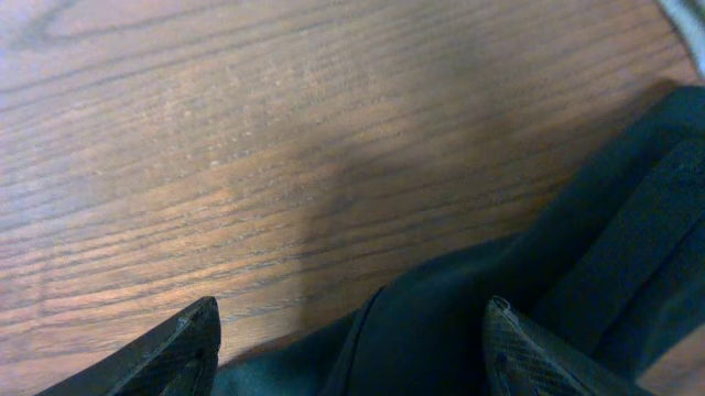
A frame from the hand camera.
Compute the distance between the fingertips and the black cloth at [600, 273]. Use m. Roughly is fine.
About 0.08 m.
